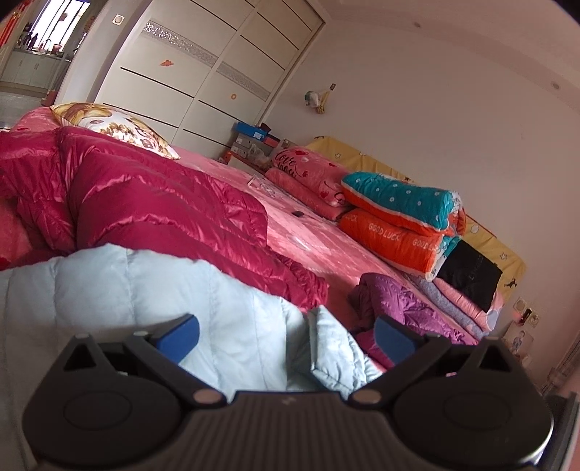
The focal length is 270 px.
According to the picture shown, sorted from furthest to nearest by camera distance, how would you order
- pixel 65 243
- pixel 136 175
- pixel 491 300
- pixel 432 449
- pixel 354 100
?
pixel 354 100 → pixel 491 300 → pixel 136 175 → pixel 65 243 → pixel 432 449

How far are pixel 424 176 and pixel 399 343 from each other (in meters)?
1.927

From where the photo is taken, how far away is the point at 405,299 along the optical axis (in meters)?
0.566

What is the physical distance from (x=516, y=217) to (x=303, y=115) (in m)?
1.965

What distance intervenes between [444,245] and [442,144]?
35.04 inches

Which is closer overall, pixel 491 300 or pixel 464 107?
pixel 491 300

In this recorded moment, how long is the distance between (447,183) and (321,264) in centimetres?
144.0

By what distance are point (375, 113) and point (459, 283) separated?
1493 millimetres

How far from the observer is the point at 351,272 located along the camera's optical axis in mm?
825

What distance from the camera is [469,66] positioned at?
141.4 centimetres

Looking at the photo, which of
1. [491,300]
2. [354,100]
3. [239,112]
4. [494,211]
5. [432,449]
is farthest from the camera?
[239,112]

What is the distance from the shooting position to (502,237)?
136.6 cm

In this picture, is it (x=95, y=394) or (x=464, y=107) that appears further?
(x=464, y=107)

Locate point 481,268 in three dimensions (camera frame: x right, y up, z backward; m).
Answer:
(1.056, -0.075, -1.195)

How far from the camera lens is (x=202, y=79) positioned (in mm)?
1825

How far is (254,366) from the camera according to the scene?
16.9cm

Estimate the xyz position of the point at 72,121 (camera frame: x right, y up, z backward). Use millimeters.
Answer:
(-562, 350, -473)

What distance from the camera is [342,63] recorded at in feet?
6.741

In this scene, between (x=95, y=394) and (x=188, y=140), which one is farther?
(x=188, y=140)

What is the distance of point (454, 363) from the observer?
7.7 centimetres

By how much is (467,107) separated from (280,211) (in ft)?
5.640

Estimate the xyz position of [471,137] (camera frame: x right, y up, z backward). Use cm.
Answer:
(132.9, 84.9, -148.3)

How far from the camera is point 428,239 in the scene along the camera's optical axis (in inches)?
45.78
